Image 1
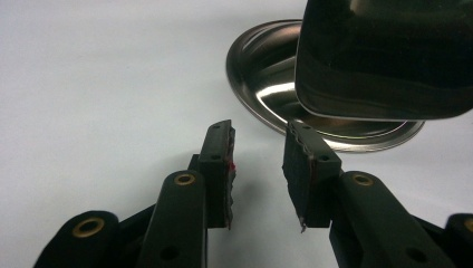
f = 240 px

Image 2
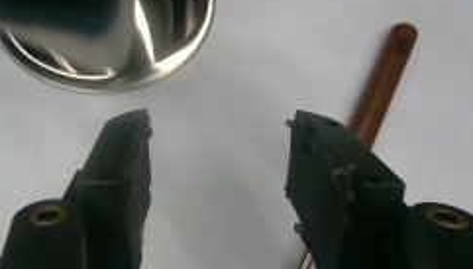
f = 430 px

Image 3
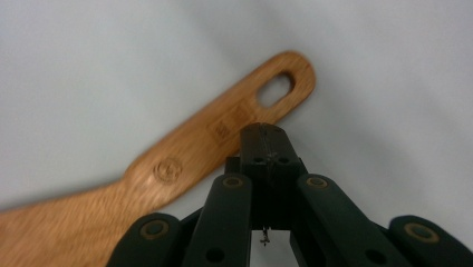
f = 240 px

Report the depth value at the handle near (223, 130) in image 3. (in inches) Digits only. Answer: 4.3
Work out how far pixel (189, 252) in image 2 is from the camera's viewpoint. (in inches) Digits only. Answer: 9.1
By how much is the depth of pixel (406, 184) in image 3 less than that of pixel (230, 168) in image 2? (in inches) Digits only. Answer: 4.8
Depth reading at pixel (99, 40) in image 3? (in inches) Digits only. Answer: 4.2
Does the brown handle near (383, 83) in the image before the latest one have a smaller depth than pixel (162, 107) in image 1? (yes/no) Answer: no
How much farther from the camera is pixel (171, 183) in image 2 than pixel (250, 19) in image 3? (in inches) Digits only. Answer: 5.0
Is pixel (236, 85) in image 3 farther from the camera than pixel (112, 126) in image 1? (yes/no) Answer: no
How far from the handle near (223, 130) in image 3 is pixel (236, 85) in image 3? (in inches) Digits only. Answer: 0.9
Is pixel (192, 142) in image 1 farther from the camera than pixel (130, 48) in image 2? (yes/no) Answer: no
